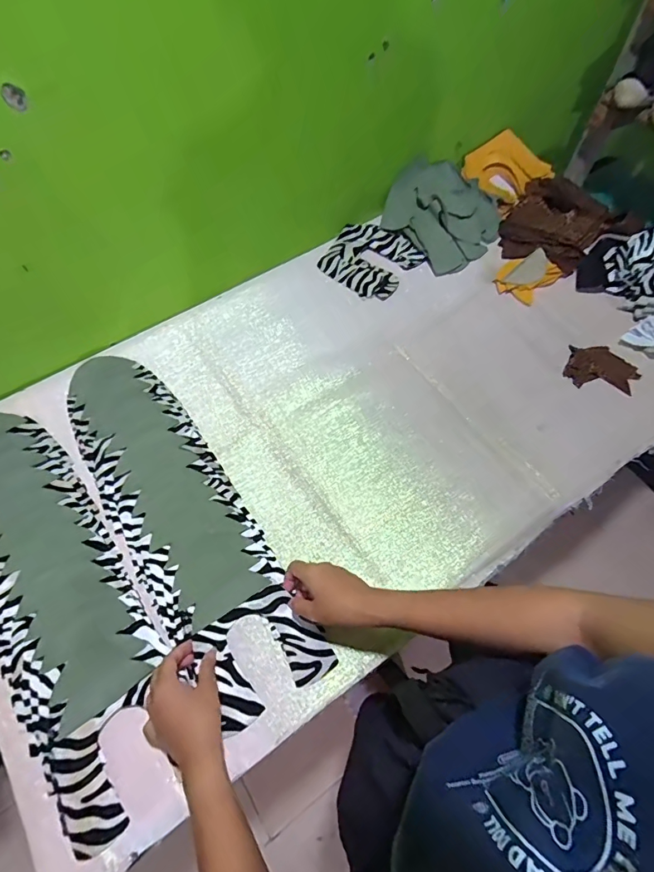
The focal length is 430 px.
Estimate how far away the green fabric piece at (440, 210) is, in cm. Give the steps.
Edges: (398, 177), (484, 254)
Actual span ≈ 21.2 cm
Span in the image = √((484 − 398)² + (254 − 177)²) = 115 px
Distance = focal length × actual span ÷ span in the image = 430 × 21.2 ÷ 115 = 79.3 cm
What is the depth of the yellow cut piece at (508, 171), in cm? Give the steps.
Edges: (465, 179), (522, 140)
Actual span ≈ 13.6 cm
Span in the image = √((522 − 465)² + (179 − 140)²) = 69 px
Distance = focal length × actual span ÷ span in the image = 430 × 13.6 ÷ 69 = 84.8 cm
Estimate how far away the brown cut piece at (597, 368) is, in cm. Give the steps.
Edges: (565, 365), (641, 376)
Actual span ≈ 12.3 cm
Span in the image = √((641 − 565)² + (376 − 365)²) = 77 px
Distance = focal length × actual span ÷ span in the image = 430 × 12.3 ÷ 77 = 68.7 cm
